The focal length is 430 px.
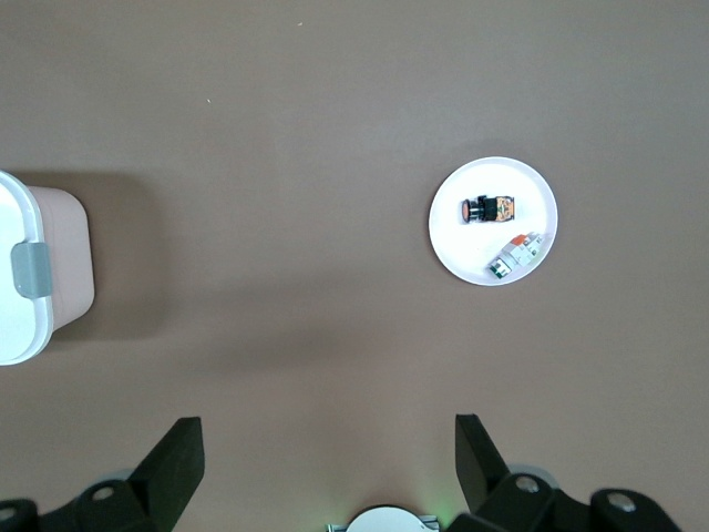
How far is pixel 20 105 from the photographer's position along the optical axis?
0.616 m

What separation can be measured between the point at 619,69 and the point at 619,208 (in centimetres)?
19.6

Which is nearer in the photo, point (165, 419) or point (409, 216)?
point (409, 216)

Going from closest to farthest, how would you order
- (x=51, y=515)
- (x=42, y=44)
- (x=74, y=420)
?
(x=51, y=515)
(x=42, y=44)
(x=74, y=420)

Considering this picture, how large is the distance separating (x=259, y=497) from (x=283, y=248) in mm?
421

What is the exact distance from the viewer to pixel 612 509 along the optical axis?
0.093 meters

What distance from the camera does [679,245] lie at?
635 millimetres

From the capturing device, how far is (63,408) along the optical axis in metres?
0.691

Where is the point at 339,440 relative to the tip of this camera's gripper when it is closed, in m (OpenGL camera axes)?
(-0.018, -0.220, -0.529)

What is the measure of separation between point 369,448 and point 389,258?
31.2 cm

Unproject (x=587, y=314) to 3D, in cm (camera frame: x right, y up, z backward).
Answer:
(35.4, -7.1, -65.4)

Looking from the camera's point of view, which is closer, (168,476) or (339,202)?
(168,476)

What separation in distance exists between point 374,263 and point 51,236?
428mm

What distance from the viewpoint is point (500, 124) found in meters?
0.613

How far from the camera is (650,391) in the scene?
2.207 feet

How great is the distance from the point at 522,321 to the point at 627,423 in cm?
24.8

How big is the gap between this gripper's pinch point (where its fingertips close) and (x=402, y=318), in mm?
502

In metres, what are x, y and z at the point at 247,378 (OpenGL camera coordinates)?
(-0.174, -0.175, -0.678)

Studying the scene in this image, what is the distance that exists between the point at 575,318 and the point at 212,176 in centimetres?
58.9

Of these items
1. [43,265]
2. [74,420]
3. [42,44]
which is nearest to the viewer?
[43,265]

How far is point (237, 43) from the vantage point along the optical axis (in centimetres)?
59.9

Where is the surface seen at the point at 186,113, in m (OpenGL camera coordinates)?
(-0.246, 0.222, -0.615)

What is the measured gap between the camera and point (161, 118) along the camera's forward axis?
61.6cm

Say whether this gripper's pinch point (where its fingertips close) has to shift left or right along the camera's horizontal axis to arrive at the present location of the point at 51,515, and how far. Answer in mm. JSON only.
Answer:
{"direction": "left", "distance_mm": 64}

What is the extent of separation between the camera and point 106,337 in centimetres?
67.0

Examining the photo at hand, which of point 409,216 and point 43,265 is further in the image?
point 409,216

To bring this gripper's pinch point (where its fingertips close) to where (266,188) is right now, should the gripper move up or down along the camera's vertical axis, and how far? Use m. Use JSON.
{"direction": "up", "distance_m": 0.176}
